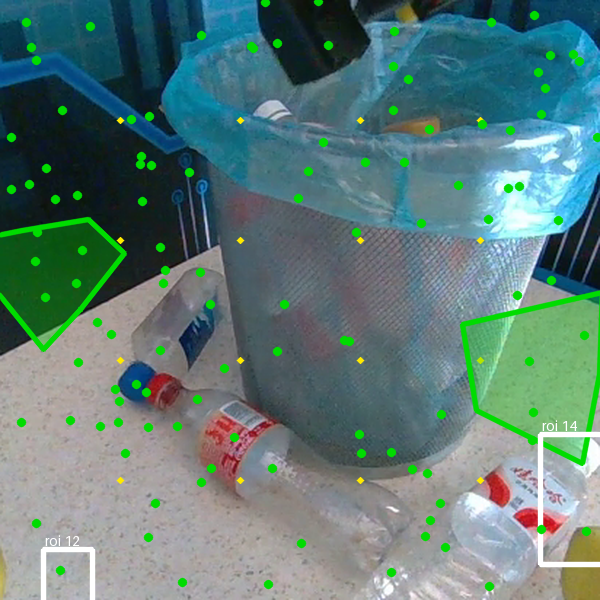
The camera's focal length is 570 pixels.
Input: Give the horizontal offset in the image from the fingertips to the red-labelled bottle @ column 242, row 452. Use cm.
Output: Left 2.7 cm.
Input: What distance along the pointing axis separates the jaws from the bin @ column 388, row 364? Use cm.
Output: 25.8 cm.
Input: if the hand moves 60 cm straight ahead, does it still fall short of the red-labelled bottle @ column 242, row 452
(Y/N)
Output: N.
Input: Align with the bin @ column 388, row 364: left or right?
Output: Right.
